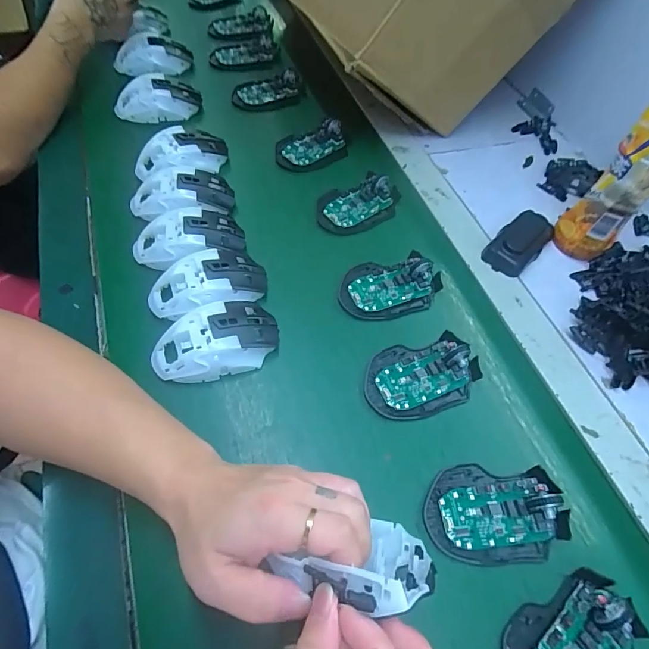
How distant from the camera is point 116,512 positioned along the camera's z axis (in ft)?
1.060

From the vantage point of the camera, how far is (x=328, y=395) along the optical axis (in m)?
0.390

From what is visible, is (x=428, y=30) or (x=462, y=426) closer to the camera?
(x=462, y=426)

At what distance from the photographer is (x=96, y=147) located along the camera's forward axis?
0.546 metres

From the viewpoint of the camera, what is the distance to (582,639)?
0.295 meters

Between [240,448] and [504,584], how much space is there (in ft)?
0.767

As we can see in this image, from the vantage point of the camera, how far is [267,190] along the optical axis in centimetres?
53.5

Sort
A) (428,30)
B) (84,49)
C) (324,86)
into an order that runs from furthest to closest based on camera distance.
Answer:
(324,86) → (84,49) → (428,30)

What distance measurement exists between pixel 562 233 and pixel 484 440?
288 mm

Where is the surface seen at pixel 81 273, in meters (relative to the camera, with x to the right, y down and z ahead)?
(-0.258, -0.054, 0.436)

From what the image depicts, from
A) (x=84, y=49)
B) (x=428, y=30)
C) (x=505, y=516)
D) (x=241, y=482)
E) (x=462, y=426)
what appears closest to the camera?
(x=241, y=482)

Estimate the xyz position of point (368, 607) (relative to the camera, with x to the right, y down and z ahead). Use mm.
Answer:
(24, 157, 228)

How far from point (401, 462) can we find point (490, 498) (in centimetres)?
7.7

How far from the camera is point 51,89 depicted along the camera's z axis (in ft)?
1.809

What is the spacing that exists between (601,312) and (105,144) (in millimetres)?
645

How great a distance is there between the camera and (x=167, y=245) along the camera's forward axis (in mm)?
433

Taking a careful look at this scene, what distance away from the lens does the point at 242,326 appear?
0.385 m

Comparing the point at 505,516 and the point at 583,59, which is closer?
the point at 505,516

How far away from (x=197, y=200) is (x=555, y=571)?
49.1cm

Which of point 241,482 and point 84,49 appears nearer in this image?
point 241,482

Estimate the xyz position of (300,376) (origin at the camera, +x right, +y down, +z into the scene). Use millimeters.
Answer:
(-23, 51, 400)

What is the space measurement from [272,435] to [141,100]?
1.635 ft

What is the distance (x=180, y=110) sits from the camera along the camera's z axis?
0.580m
